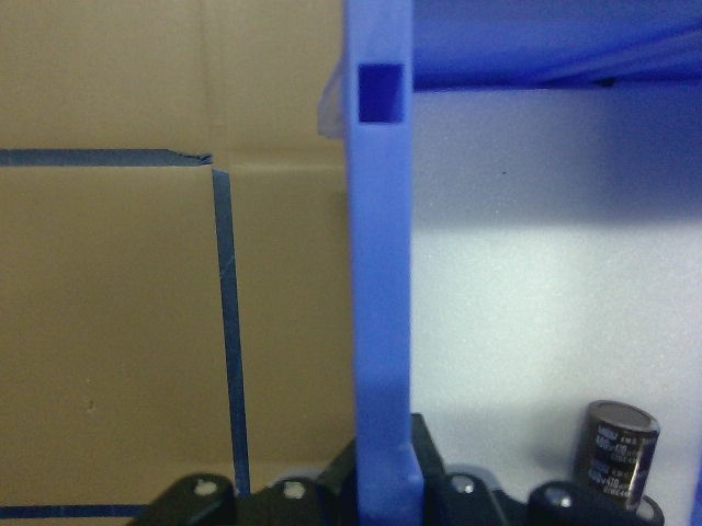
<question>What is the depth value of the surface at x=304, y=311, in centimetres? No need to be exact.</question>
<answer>32 cm</answer>
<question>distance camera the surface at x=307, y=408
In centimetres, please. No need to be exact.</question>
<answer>34 cm</answer>
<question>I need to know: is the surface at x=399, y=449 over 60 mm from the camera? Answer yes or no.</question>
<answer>yes</answer>
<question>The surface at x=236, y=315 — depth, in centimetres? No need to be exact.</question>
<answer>32 cm</answer>
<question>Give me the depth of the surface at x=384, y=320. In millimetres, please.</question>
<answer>102 mm</answer>
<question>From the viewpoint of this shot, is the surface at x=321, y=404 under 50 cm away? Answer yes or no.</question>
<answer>yes</answer>
